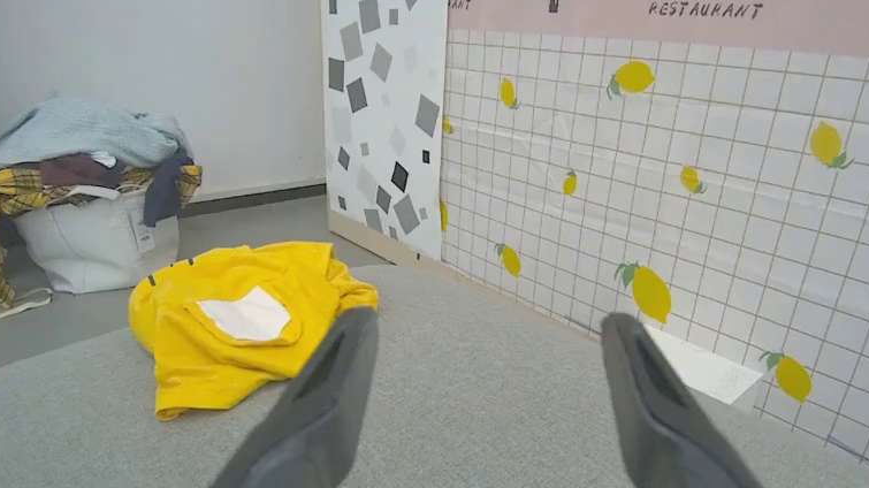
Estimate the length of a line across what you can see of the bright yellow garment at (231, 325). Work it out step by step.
True span ≈ 17.3 cm
Edge pixels: (152, 353), (356, 281)
Span in pixels = √((356 − 152)² + (353 − 281)²) = 216 px
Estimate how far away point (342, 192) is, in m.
1.687
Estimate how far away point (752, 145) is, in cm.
82.6
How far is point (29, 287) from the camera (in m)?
1.373
